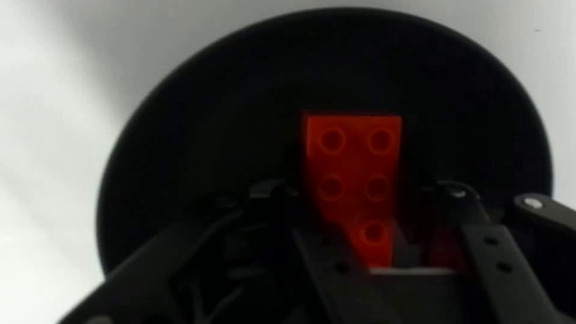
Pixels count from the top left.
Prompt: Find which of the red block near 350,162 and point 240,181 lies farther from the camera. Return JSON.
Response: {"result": "point 240,181"}

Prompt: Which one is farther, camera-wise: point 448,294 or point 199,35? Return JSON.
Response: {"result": "point 199,35"}

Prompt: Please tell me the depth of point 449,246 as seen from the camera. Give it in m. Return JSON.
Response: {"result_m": 0.113}

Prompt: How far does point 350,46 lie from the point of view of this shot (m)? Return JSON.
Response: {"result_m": 0.174}

